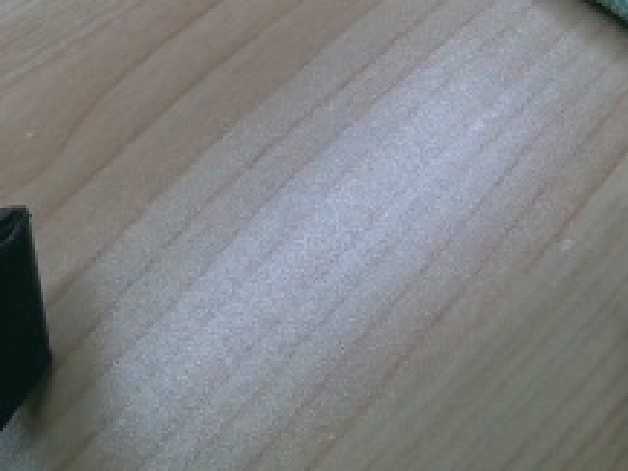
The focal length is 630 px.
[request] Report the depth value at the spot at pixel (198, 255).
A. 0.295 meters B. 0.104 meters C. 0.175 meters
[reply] B
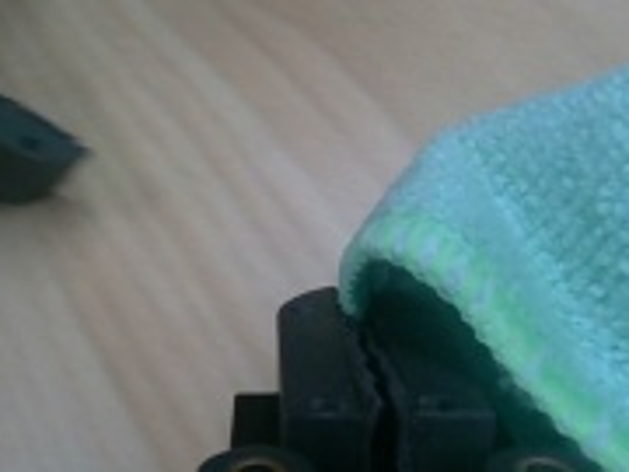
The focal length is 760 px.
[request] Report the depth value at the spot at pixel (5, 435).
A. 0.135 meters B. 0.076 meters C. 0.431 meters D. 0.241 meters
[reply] A
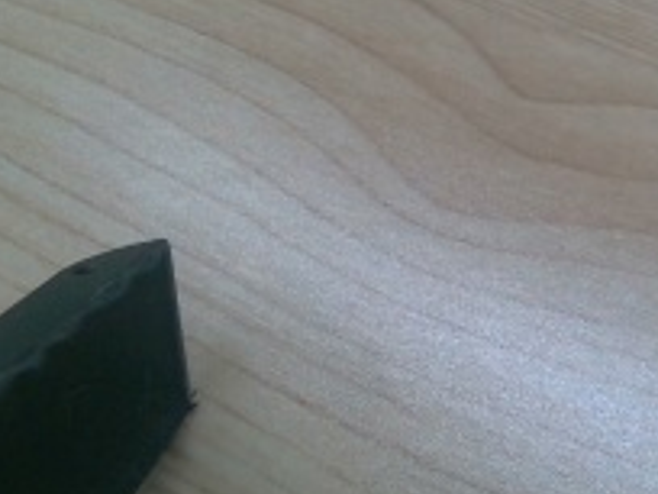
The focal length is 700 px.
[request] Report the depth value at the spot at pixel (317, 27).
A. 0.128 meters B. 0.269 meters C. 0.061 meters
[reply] A
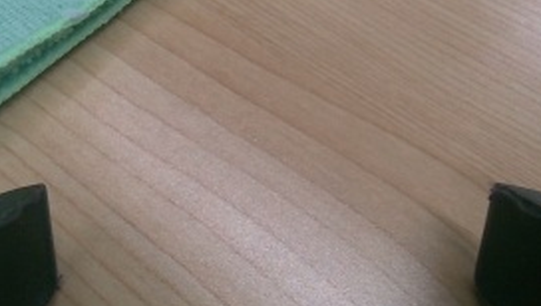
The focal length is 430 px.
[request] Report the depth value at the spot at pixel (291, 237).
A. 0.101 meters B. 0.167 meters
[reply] A
